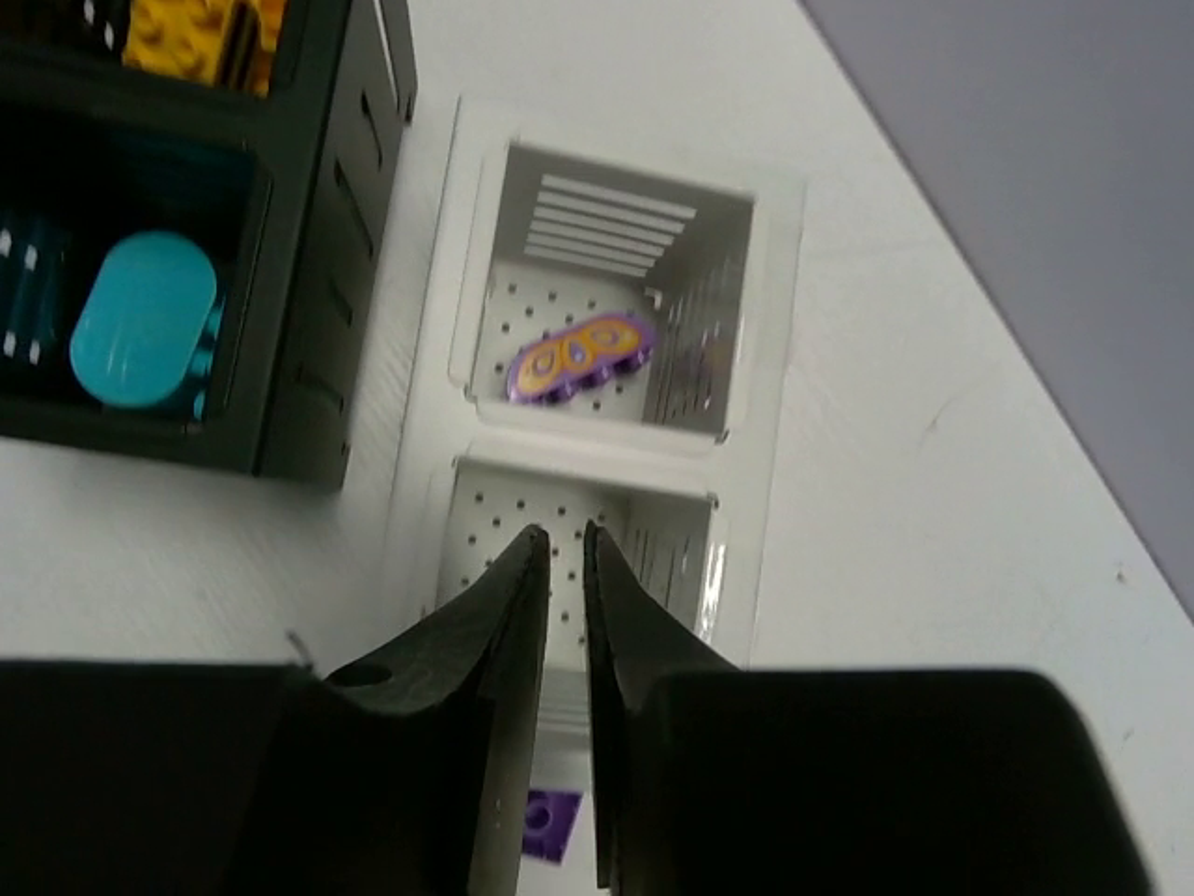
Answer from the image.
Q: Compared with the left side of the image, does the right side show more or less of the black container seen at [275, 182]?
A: less
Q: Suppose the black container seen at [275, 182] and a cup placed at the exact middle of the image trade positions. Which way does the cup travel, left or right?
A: left
